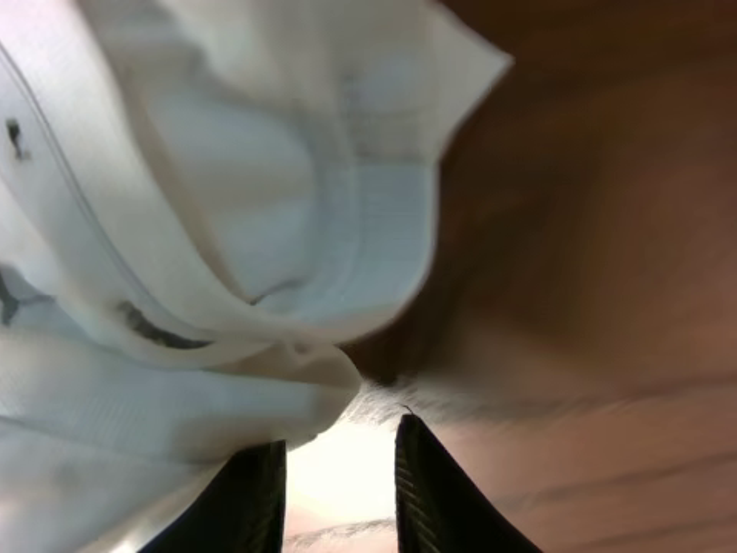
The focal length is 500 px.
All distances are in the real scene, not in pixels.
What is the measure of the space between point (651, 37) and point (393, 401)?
8.8 cm

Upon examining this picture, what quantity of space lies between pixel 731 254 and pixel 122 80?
123 mm

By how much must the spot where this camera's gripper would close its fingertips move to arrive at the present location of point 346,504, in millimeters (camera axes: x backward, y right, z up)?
(-21, 1, -19)

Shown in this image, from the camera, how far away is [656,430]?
116mm

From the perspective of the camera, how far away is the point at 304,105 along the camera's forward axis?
86 millimetres

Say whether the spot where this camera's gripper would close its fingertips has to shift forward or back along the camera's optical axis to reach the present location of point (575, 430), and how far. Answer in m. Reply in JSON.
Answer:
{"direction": "forward", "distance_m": 0.020}

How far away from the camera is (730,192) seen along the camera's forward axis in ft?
0.34

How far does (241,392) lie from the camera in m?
0.09

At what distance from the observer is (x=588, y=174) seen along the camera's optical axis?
0.331 ft

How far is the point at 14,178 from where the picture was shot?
0.08 meters

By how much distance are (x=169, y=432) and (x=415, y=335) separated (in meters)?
0.05

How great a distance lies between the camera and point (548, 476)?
118mm

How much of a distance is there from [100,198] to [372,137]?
0.161ft

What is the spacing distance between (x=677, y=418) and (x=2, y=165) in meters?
0.15

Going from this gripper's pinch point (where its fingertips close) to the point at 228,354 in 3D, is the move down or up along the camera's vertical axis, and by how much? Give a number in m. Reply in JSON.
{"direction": "up", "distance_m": 0.020}

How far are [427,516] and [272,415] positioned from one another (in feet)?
0.13

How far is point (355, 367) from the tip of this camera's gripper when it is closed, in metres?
0.02

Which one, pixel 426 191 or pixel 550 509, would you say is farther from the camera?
pixel 550 509

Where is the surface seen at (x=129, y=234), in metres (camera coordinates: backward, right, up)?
(-0.086, -0.043, 0.008)

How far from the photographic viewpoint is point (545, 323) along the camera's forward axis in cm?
10.8

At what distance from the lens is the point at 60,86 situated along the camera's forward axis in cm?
8.0

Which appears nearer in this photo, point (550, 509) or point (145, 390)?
point (145, 390)

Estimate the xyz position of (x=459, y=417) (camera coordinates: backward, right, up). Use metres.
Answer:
(-0.112, 0.020, -0.031)

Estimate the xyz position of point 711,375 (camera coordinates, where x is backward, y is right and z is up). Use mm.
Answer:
(-114, 76, -22)
